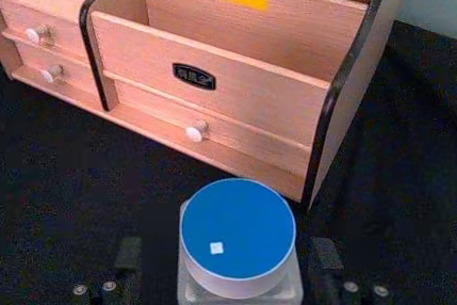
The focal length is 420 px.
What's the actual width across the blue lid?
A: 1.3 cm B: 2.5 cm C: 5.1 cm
C
